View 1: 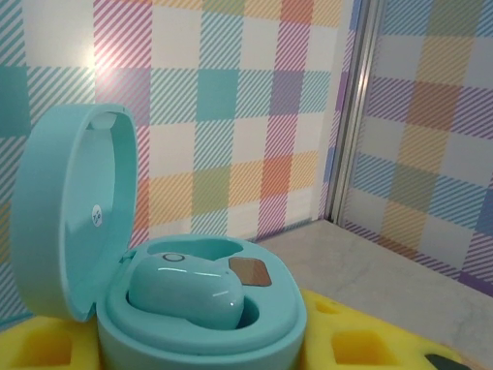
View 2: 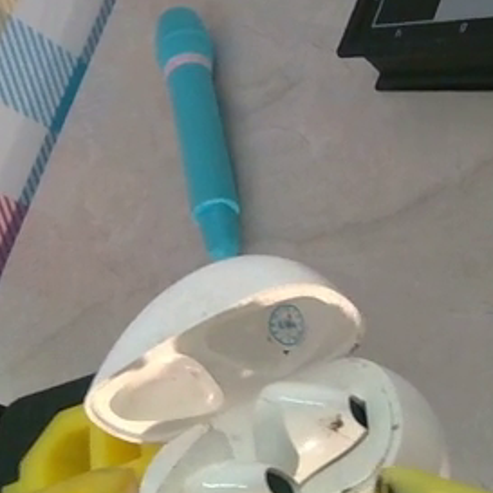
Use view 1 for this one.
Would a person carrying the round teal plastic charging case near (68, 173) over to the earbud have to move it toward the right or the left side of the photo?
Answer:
Right.
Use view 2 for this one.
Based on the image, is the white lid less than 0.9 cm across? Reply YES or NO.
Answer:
NO.
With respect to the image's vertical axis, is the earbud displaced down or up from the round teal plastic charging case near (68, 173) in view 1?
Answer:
Down.
